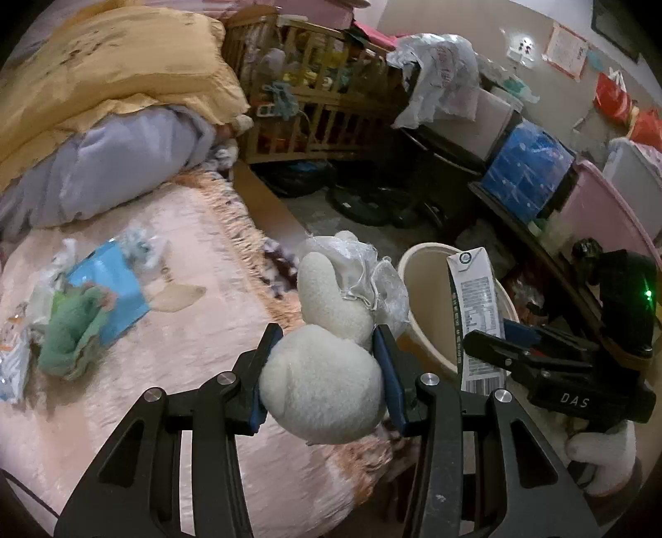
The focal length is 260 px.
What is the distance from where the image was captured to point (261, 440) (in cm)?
17.0

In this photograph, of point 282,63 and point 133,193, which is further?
point 282,63

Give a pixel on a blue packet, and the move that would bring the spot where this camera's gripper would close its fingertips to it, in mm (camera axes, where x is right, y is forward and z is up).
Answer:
[112,286], offset (-237, 77, 17)

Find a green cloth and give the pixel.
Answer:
(75, 331)

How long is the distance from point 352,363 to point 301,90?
1.042 meters

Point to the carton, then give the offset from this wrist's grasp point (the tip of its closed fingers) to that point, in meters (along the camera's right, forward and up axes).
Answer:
[476, 306], offset (0.112, 0.036, 0.008)

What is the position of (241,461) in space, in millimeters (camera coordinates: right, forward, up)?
(-69, 154, -153)

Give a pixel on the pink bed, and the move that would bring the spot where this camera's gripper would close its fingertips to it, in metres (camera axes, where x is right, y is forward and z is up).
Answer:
[166, 373], offset (-0.148, 0.057, -0.060)

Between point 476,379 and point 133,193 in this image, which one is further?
point 133,193

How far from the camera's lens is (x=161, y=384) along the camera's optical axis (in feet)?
0.586

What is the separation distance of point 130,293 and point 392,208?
1.291m

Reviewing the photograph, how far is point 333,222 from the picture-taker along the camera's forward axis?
1.165 metres

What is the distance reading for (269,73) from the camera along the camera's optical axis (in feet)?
2.220

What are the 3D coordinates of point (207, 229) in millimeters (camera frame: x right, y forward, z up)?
(-154, 300, 53)

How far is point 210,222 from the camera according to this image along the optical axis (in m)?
0.304

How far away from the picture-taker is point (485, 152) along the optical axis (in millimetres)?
937

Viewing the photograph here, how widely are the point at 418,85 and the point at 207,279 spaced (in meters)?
0.991

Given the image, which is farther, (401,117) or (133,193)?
(401,117)

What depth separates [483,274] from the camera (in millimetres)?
171

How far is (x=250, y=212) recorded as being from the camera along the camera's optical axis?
0.366 m

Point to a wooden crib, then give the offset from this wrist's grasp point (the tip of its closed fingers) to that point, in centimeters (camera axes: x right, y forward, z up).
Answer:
[315, 91], offset (-4.9, 71.6, 75.6)

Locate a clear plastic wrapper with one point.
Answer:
(368, 269)

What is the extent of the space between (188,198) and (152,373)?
245 millimetres
